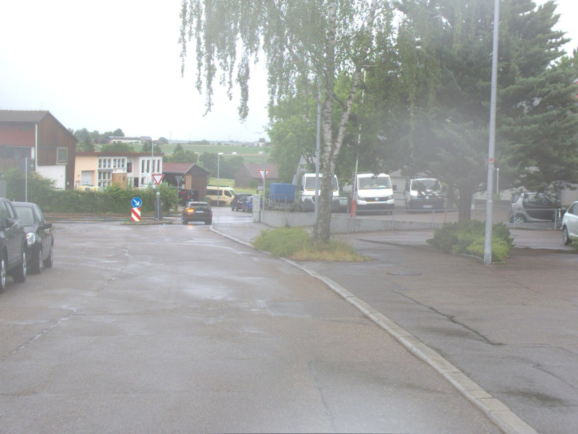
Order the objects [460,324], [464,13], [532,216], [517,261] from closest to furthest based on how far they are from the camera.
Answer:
1. [460,324]
2. [517,261]
3. [464,13]
4. [532,216]

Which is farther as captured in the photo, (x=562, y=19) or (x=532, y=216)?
(x=532, y=216)

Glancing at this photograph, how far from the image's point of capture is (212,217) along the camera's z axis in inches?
3118

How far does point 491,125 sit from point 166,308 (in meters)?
16.9

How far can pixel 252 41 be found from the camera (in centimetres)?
3191

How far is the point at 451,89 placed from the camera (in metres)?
33.1

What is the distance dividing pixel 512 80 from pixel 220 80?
27.8 ft

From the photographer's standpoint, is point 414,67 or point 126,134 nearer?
point 414,67

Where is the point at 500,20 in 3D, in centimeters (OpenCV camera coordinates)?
(539, -498, 3153)

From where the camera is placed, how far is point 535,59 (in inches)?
1287

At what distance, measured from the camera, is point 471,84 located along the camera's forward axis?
33386 millimetres

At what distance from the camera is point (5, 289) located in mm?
20437

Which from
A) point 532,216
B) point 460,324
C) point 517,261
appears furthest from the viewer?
point 532,216

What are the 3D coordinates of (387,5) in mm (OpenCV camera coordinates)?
(2575, -5500, 32418)

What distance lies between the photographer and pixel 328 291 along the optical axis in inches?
868

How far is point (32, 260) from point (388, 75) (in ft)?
36.3

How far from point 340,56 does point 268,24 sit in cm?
200

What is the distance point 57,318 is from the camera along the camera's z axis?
16388mm

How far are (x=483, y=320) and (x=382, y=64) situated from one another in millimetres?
17063

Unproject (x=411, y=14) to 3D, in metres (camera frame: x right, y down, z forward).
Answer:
(3.33, -5.48, 33.66)

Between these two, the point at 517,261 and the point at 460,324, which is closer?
the point at 460,324

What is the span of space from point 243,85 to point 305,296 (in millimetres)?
13959

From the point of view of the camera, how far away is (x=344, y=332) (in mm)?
15209
